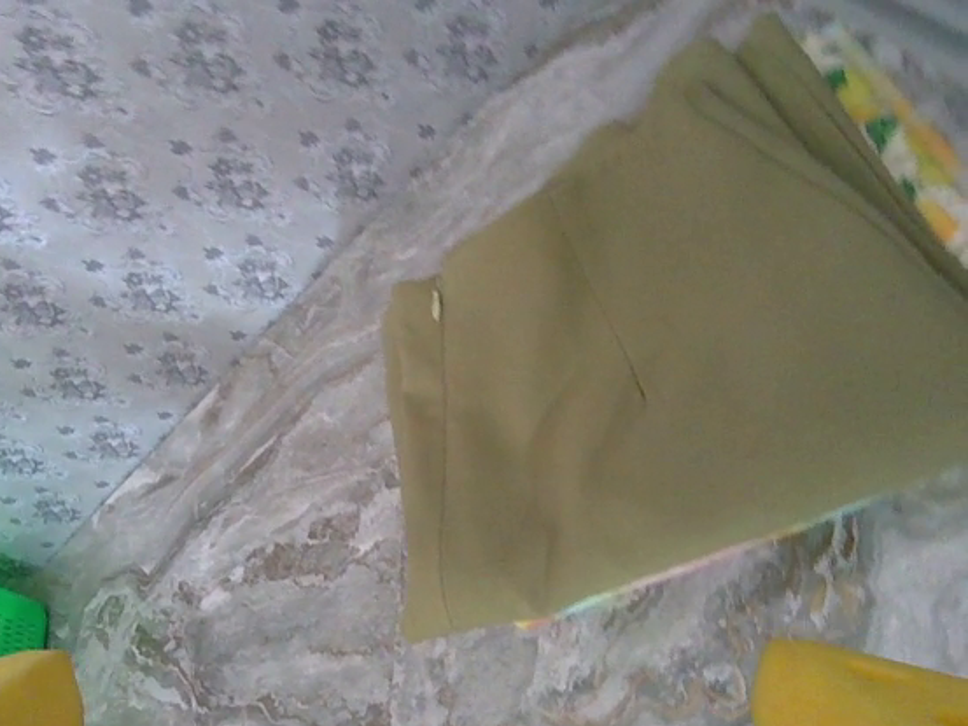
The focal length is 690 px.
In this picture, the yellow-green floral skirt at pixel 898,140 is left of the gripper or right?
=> Right
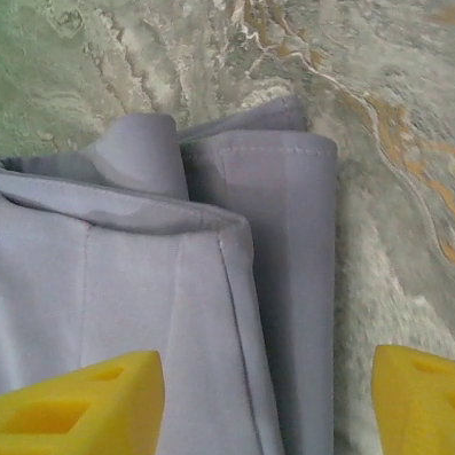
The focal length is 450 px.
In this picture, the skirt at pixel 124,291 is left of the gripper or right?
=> Left
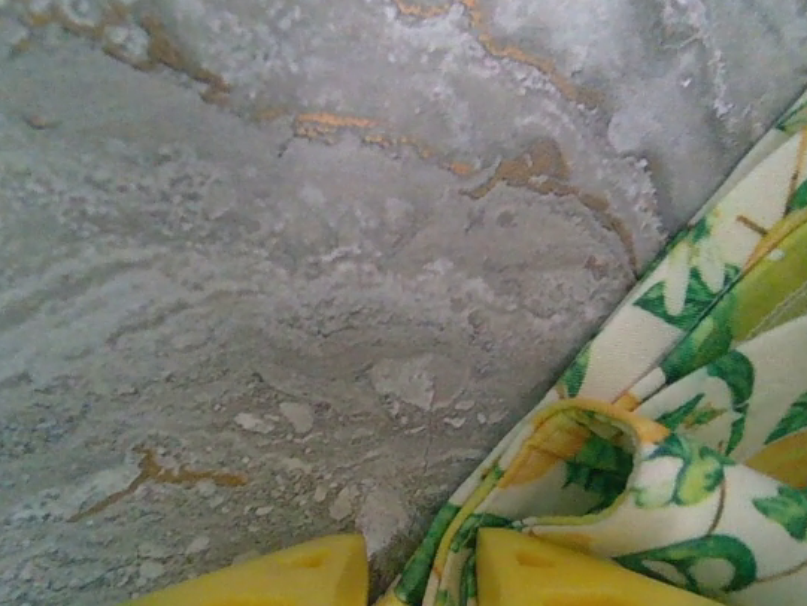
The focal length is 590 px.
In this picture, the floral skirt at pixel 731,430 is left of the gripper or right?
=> Right
